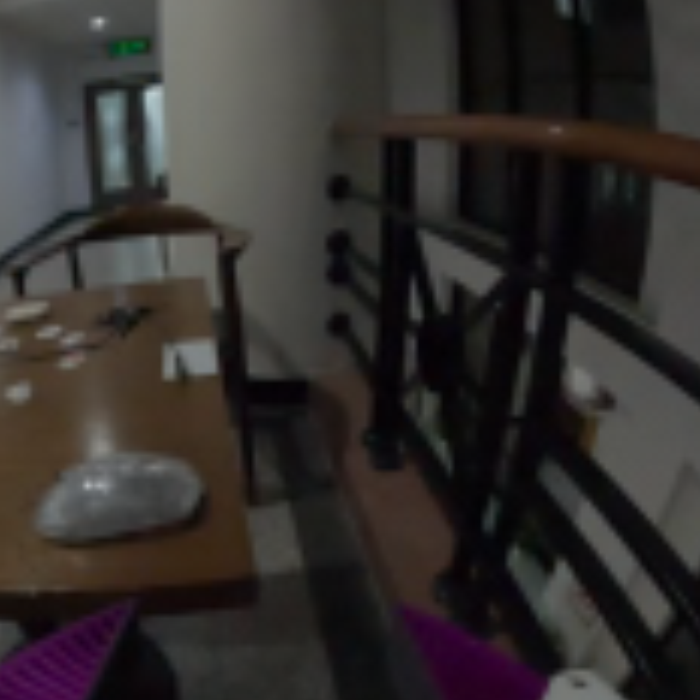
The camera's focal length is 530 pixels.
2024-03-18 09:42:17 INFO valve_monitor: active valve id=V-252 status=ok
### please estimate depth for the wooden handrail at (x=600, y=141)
0.46 metres

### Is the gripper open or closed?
It's open.

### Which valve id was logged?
The logged valve id is V-252.

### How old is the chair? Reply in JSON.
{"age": null, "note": "can't tell from the photo"}

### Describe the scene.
A brown table holds a shiny grey rounded object, several small pale items, something dark and a white piece with a dark mark on it. A chair stands at the far end, and a black metal railing with a brown top rail runs along the right. Further back there is a doorway with a lit green sign near it.

